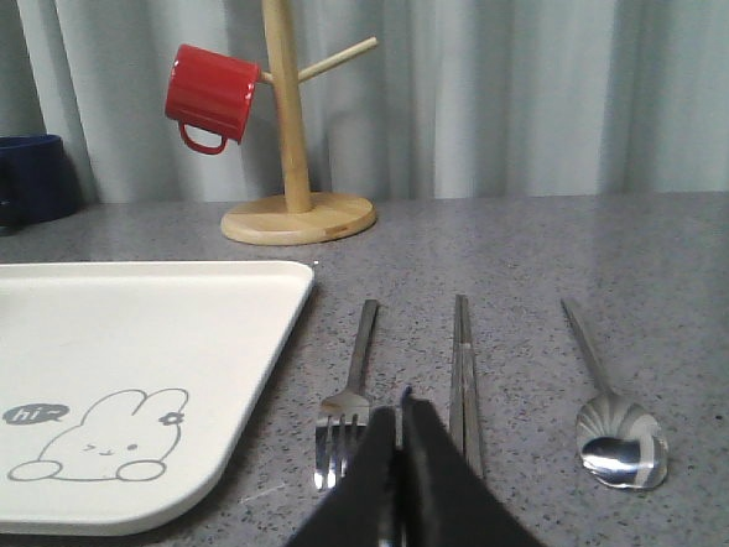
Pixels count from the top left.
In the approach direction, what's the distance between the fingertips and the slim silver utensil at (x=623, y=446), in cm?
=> About 11.5 centimeters along the axis.
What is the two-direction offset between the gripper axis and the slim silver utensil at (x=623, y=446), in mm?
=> You'd move 91 millimeters to the right and 80 millimeters down.
